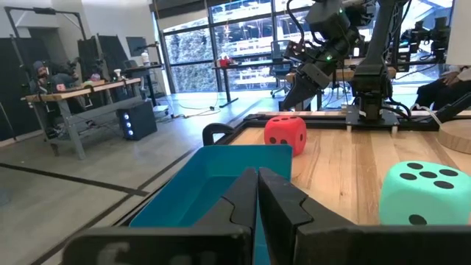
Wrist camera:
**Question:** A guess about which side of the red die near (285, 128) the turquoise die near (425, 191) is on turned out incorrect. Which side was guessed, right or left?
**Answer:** left

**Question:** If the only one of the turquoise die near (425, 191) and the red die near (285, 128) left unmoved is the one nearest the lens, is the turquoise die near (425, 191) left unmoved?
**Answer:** yes

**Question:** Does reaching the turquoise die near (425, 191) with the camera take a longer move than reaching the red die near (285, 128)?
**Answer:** no

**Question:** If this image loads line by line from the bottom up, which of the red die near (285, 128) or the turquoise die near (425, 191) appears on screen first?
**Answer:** the turquoise die

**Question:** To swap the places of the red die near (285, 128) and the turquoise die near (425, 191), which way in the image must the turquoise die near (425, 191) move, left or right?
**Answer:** left

